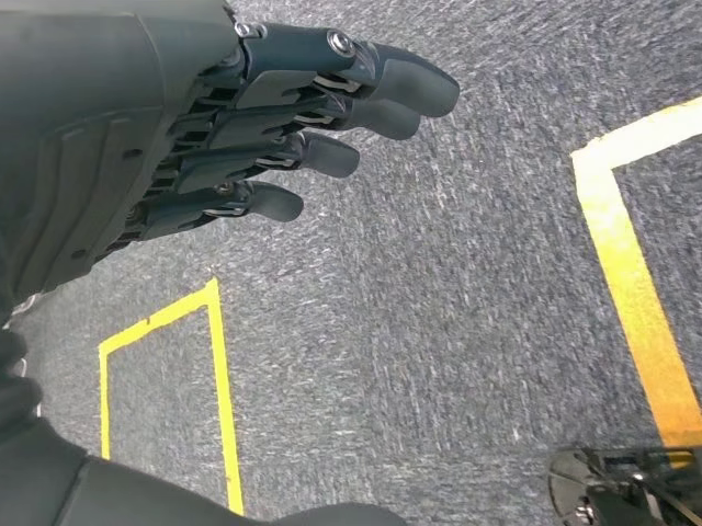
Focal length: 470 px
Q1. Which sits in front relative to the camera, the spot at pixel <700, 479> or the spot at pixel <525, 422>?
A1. The spot at pixel <700, 479>.

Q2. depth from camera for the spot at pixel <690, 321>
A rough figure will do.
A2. Approx. 484 millimeters.

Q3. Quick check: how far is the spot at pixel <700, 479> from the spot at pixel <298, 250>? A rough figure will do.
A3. Approx. 608 millimeters.

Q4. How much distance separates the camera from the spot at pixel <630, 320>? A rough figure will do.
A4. Approx. 516 millimeters.

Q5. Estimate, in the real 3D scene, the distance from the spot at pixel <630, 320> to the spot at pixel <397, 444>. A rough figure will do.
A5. Approx. 346 millimeters.

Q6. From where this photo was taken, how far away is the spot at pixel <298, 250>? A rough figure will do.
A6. Approx. 822 millimeters.

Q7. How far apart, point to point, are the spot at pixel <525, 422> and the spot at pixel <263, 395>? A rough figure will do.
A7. Approx. 456 millimeters.

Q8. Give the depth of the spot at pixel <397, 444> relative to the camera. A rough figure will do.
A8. Approx. 674 millimeters.

